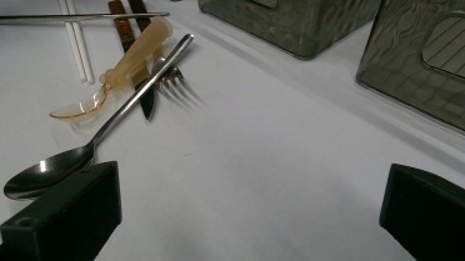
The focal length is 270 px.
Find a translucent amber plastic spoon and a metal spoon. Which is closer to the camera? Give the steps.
Translucent amber plastic spoon: pixel (128, 74), depth ≈ 21.3 cm
Metal spoon: pixel (43, 175), depth ≈ 15.7 cm
Compare the depths: 15.7 < 21.3
Closer: metal spoon
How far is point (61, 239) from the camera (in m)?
0.061
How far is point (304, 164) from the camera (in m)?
0.159
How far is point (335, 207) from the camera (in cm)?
14.1
